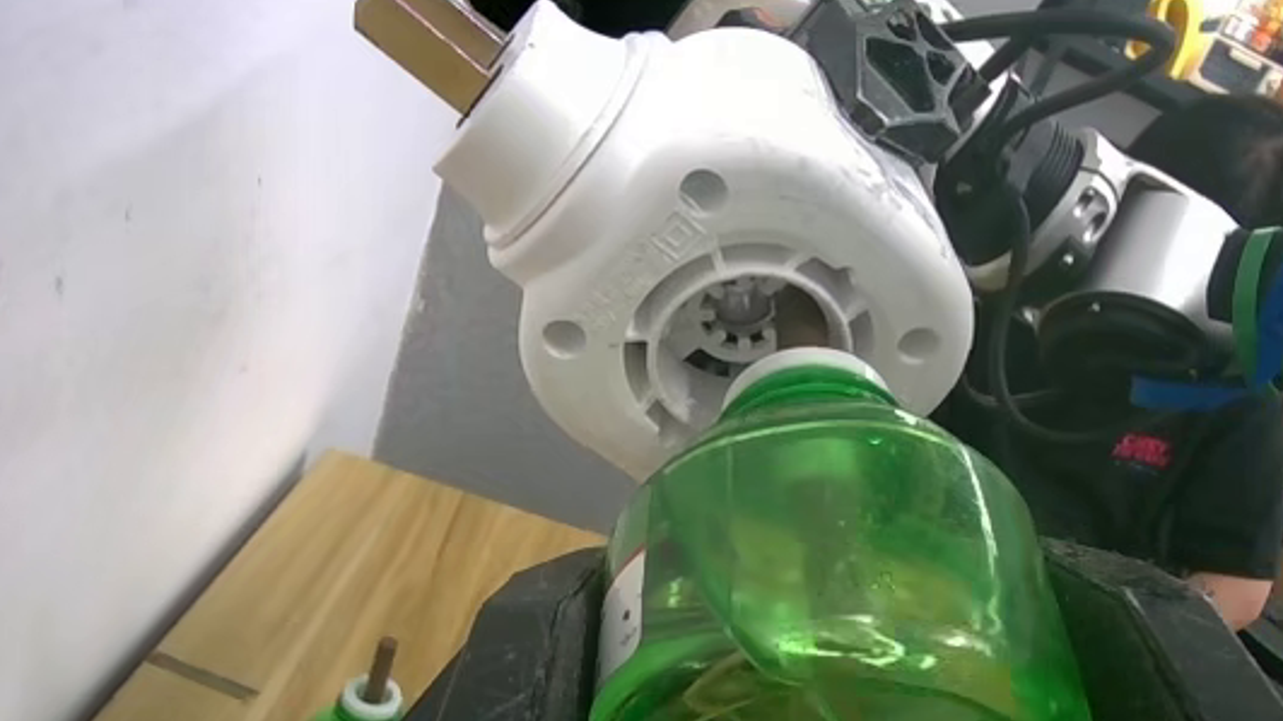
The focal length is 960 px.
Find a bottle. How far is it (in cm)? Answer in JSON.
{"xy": [840, 707], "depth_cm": 7.1}
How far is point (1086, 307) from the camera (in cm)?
32.6
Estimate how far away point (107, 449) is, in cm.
35.0
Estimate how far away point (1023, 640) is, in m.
0.072
